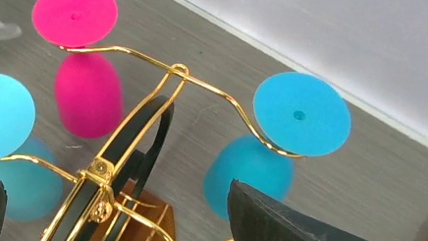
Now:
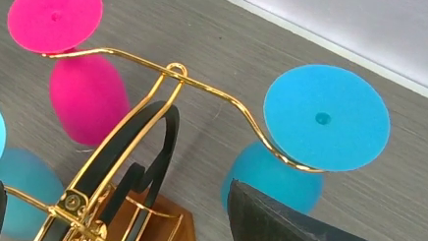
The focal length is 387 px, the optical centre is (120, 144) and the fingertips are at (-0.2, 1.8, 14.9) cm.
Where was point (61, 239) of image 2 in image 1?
[90, 199]
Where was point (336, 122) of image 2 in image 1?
[310, 118]
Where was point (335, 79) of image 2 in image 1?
[308, 84]
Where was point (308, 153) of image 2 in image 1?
[289, 141]
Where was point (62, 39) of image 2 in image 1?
[80, 36]
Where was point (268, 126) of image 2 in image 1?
[257, 119]
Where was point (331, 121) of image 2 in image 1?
[306, 117]
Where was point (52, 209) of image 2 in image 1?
[83, 172]
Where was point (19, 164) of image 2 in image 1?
[30, 149]
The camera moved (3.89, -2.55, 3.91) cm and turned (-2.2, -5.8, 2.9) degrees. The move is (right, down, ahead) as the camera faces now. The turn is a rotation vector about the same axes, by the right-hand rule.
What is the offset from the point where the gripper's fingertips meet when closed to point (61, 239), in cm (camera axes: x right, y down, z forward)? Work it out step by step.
Match in image 1: (90, 199)
Lens distortion: small
Corrected for the turn = (90, 199) rotated by (2.2, 5.8, -2.9) degrees = (132, 184)
Shift in x = 132 - 61 = 71 px
Pixels from centre = 132 - 120 = 12 px
Depth = (focal length * move right - pixels from centre * move ahead) / shift = (387 * 3.89 - 12 * 3.91) / 71 = (1505.43 - 46.92) / 71 = 1458.51 / 71 = 20.5 cm
Right of the camera = (x - centre x) * depth / focal length = (61 - 120) * 20.5 / 387 = -3.1 cm
Down from the camera = (y - centre y) * depth / focal length = (239 - 144) * 20.5 / 387 = 5.0 cm
From the fingertips = (right, down, depth) - fingertips = (-3.1, 5.0, 20.5) - (-0.2, 1.8, 14.9) = (-2.9, 3.2, 5.6) cm
Would closing now pinch that exact spot? no
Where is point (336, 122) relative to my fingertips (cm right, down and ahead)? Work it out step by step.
Match in image 1: (310, 118)
Lens distortion: small
Corrected for the turn = (310, 118) rotated by (2.2, 5.8, -2.9) degrees = (360, 90)
Shift in y = 90 - 122 = -32 px
Pixels from centre = 90 - 144 = -54 px
Depth = (focal length * move down - pixels from centre * move ahead) / shift = (387 * (-2.55) - (-54) * 3.91) / (-32) = (-986.85 - (-211.14)) / (-32) = -775.71 / (-32) = 24.2 cm
Right of the camera: about 13.7 cm
Down from the camera: about -1.4 cm
From the fingertips = (right, down, depth) - fingertips = (13.7, -1.4, 24.2) - (-0.2, 1.8, 14.9) = (13.9, -3.2, 9.3) cm
Would closing now pinch that exact spot? no
